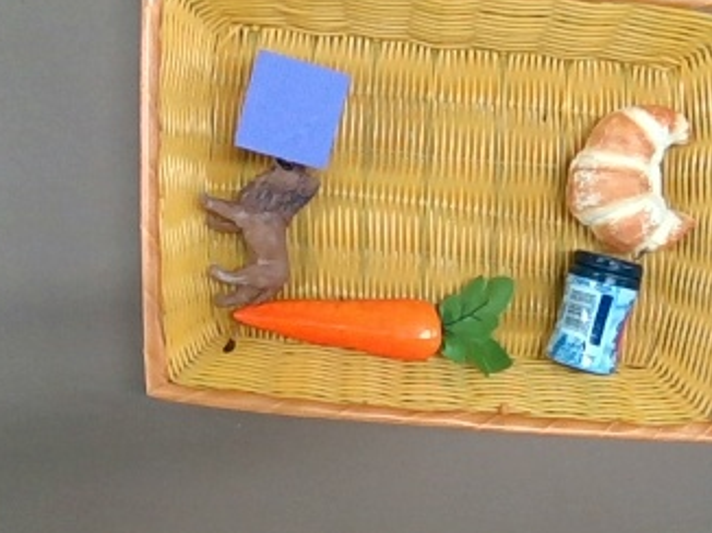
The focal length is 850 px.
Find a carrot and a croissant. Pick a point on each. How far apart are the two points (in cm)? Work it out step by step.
Carrot: at (402, 328), depth ≈ 57.9 cm
Croissant: at (614, 175), depth ≈ 54.9 cm
Difference in the image plane ≈ 16.9 cm
Depth difference = 57.9 - 54.9 = 3.0 cm
Straight-line distance = √(difference in the image plane² + depth difference²) = √(16.9² + 3.0²) = 17.2 cm
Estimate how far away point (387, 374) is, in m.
0.584
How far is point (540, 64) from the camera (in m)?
0.581
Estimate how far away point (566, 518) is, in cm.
63.0
